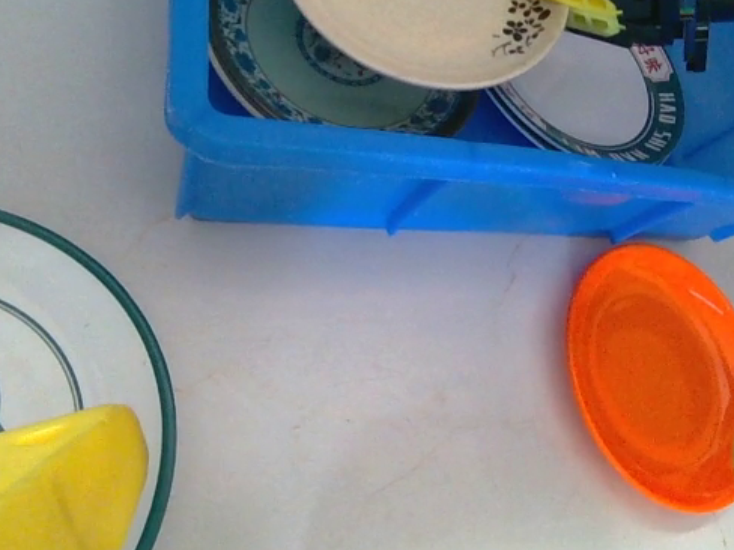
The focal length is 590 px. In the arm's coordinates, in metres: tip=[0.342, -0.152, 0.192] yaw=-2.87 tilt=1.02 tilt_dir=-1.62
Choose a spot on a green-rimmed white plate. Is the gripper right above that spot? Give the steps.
Green-rimmed white plate: pixel (53, 335)
Where the gripper would land: (233, 492)
Offset right in the picture ≈ -0.074 m
Offset up in the picture ≈ 0.050 m
Picture right, in the arm's axes = (cos(yaw), sin(yaw)) = (cos(-2.87), sin(-2.87)) = (-0.963, -0.268)
Picture up, in the arm's axes = (-sin(yaw), cos(yaw)) = (0.268, -0.963)
Move = offset right × picture right + offset up × picture up = -0.074 × (-0.963, -0.268) + 0.050 × (0.268, -0.963) = (0.085, -0.028) m
Target = tip + move = (0.342, -0.152) + (0.085, -0.028) = (0.427, -0.180) m
Length of the move = √(0.085² + (-0.028)²) = 0.089 m
Lined up (within 0.02 m)? 0.089 ≥ 0.02, so no
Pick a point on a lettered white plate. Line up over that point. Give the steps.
Lettered white plate: pixel (609, 111)
Where the gripper would land: (233, 492)
Offset right in the picture ≈ 0.207 m
Offset up in the picture ≈ 0.236 m
Picture right, in the arm's axes = (cos(yaw), sin(yaw)) = (cos(-2.87), sin(-2.87)) = (-0.963, -0.268)
Picture up, in the arm's axes = (-sin(yaw), cos(yaw)) = (0.268, -0.963)
Move = offset right × picture right + offset up × picture up = 0.207 × (-0.963, -0.268) + 0.236 × (0.268, -0.963) = (-0.136, -0.283) m
Target = tip + move = (0.342, -0.152) + (-0.136, -0.283) = (0.206, -0.435) m
Length of the move = √((-0.136)² + (-0.283)²) = 0.314 m
Lined up to begin with (within 0.02 m)? 0.314 ≥ 0.02, so no
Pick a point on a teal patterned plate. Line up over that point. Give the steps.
Teal patterned plate: pixel (271, 48)
Where the gripper would land: (233, 492)
Offset right in the picture ≈ -0.017 m, after correcting for the viewing angle (in raw pixels, the point is right of the landing spot)
Offset up in the picture ≈ 0.201 m
Picture right, in the arm's axes = (cos(yaw), sin(yaw)) = (cos(-2.87), sin(-2.87)) = (-0.963, -0.268)
Picture up, in the arm's axes = (-sin(yaw), cos(yaw)) = (0.268, -0.963)
Move = offset right × picture right + offset up × picture up = -0.017 × (-0.963, -0.268) + 0.201 × (0.268, -0.963) = (0.070, -0.189) m
Target = tip + move = (0.342, -0.152) + (0.070, -0.189) = (0.412, -0.341) m
Length of the move = √(0.070² + (-0.189)²) = 0.202 m
Lined up to begin with (within 0.02 m)? 0.202 ≥ 0.02, so no
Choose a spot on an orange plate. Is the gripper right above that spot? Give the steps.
Orange plate: pixel (662, 373)
Where the gripper would land: (233, 492)
Offset right in the picture ≈ 0.236 m
Offset up in the picture ≈ 0.069 m
Picture right, in the arm's axes = (cos(yaw), sin(yaw)) = (cos(-2.87), sin(-2.87)) = (-0.963, -0.268)
Picture up, in the arm's axes = (-sin(yaw), cos(yaw)) = (0.268, -0.963)
Move = offset right × picture right + offset up × picture up = 0.236 × (-0.963, -0.268) + 0.069 × (0.268, -0.963) = (-0.209, -0.130) m
Target = tip + move = (0.342, -0.152) + (-0.209, -0.130) = (0.133, -0.282) m
Length of the move = √((-0.209)² + (-0.130)²) = 0.246 m
Lined up (within 0.02 m)? 0.246 ≥ 0.02, so no
